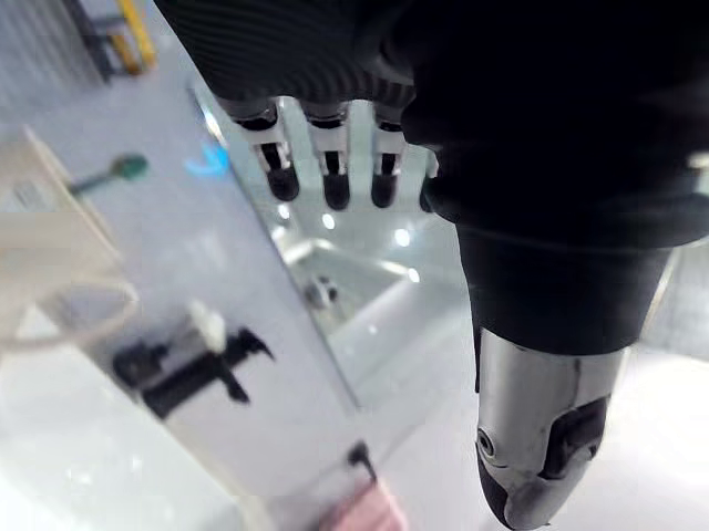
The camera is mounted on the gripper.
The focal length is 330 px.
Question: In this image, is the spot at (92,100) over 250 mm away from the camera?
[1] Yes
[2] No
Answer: 1

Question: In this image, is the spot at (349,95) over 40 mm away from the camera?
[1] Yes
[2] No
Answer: 1

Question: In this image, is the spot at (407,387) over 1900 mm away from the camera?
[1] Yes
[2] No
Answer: 2

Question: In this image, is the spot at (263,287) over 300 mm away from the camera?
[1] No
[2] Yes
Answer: 2

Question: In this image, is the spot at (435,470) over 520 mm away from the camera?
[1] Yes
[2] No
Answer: 1

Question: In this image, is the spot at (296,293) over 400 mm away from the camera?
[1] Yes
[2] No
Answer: 1

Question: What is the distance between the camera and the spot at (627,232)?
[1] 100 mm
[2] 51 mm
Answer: 2

